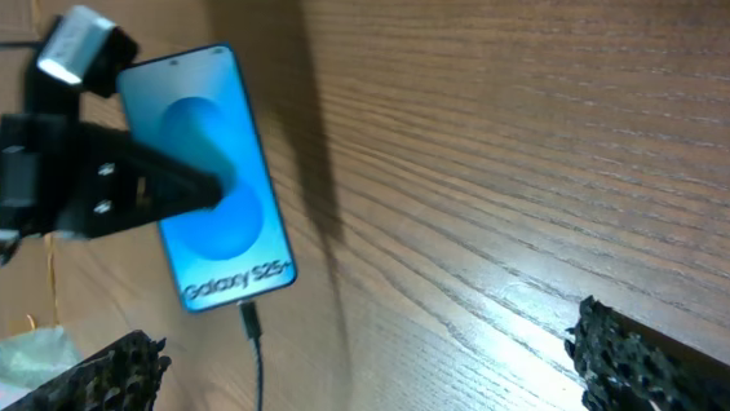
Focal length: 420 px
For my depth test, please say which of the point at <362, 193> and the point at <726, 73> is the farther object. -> The point at <362, 193>.
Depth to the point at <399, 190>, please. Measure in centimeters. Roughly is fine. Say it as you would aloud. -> Twenty-five centimetres.
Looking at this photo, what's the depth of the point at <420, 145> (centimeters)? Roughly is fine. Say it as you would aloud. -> Twenty-four centimetres.
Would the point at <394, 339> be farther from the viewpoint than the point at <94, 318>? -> No.
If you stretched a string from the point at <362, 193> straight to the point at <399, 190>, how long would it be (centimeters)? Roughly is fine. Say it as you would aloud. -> Three centimetres.
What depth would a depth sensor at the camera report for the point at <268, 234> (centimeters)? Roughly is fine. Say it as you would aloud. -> Twenty-six centimetres.
